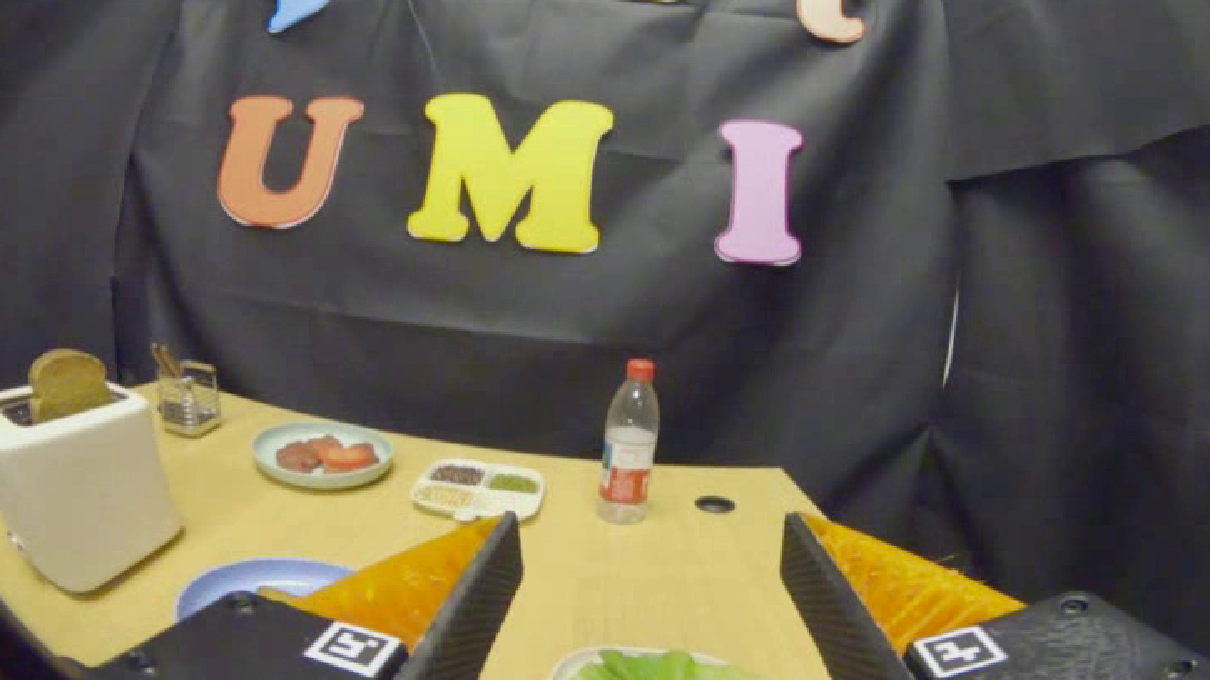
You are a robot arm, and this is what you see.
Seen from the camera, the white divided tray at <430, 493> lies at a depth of 55.4 cm.
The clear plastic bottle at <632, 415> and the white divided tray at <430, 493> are 27.9 cm apart.
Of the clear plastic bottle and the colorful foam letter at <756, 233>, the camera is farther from the colorful foam letter.
